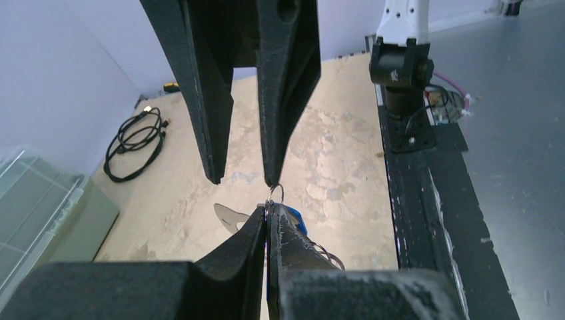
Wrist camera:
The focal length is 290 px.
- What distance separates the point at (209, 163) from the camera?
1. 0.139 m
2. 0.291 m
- 1
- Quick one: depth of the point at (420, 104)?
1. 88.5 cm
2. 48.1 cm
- 2
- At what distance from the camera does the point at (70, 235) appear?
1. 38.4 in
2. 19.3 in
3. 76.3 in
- 2
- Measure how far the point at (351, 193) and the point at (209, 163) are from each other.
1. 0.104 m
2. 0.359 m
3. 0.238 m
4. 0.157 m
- 2
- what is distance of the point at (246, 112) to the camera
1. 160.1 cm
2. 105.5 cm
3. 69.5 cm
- 3
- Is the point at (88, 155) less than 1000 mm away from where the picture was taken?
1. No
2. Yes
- 2
